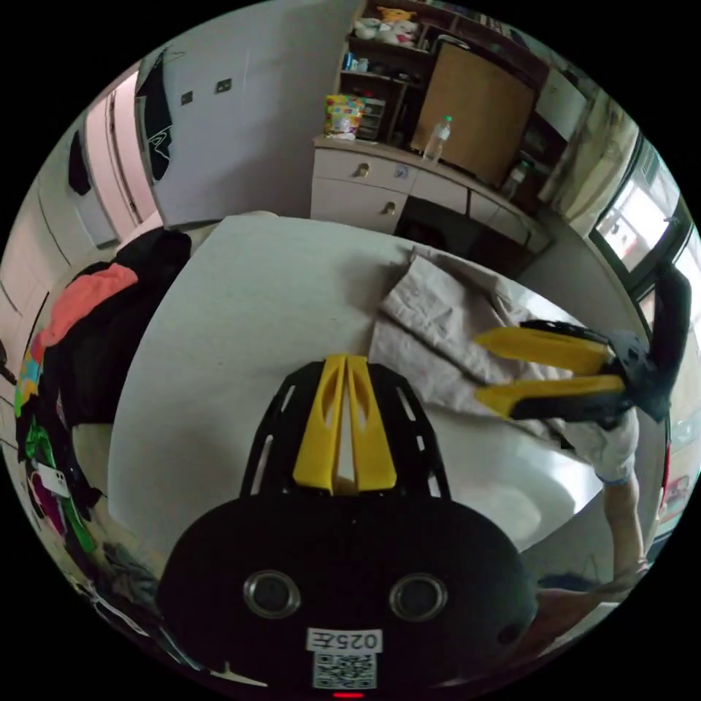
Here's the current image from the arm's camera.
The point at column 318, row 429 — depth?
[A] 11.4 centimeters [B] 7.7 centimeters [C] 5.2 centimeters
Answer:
B
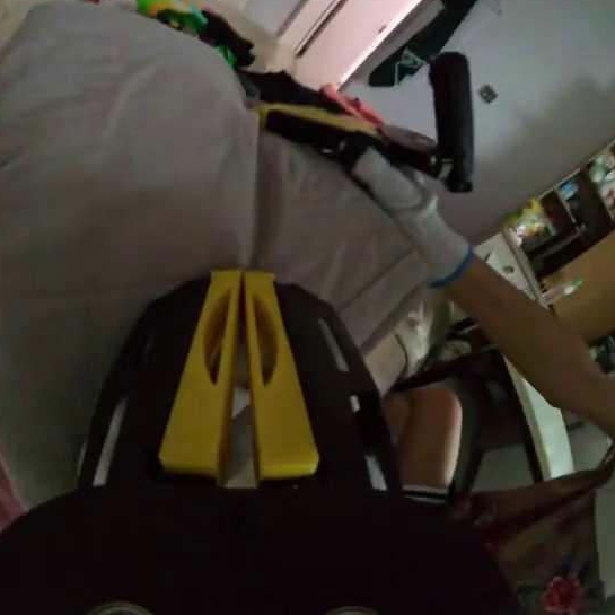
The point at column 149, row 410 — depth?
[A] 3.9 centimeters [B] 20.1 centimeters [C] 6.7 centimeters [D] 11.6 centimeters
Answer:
C
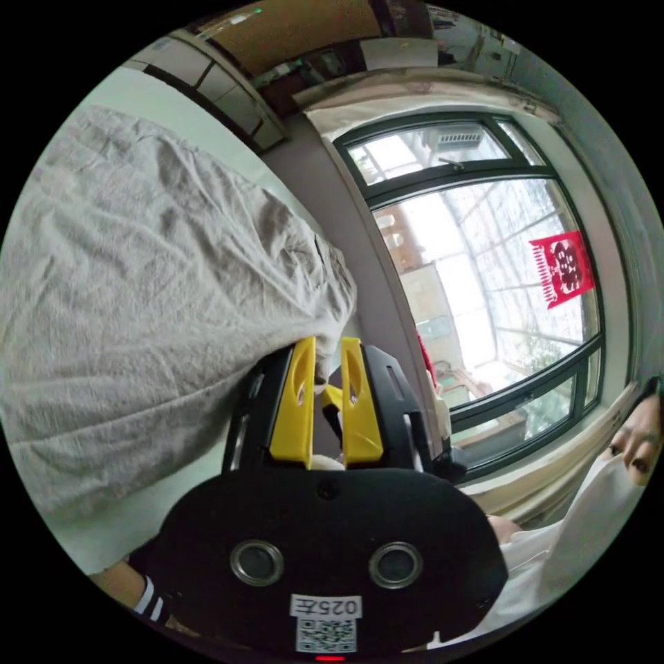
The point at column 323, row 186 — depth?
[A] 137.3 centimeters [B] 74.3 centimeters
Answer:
B
